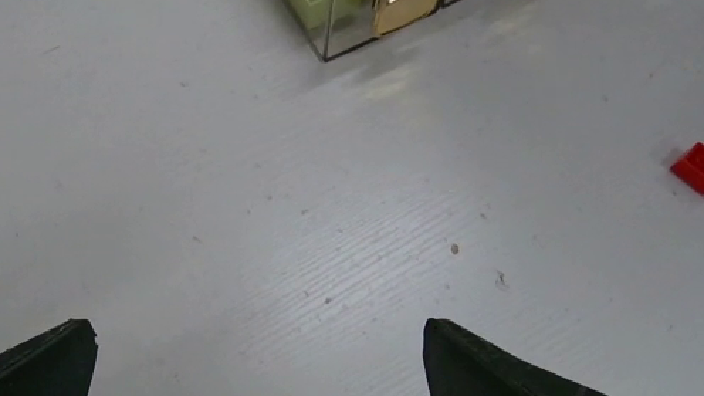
| measured fingertip distance to the red lego (cm) | 27.2 |
